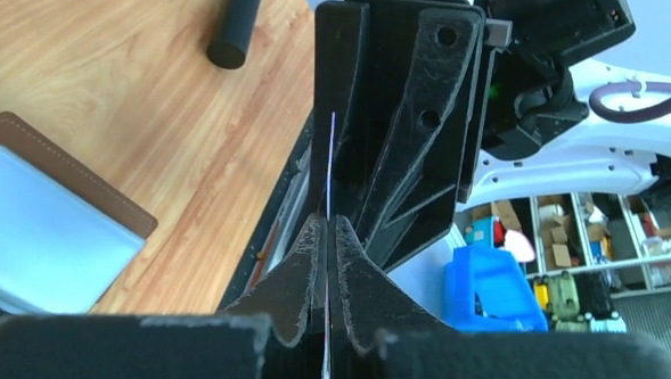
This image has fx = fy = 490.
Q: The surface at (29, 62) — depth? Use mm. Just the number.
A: 297
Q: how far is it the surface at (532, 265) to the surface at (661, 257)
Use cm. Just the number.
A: 101.7
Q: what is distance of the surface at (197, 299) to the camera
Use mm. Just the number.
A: 370
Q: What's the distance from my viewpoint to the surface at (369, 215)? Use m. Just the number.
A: 0.189
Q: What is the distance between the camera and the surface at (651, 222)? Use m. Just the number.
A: 4.437
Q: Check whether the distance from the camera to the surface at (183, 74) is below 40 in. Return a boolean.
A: True
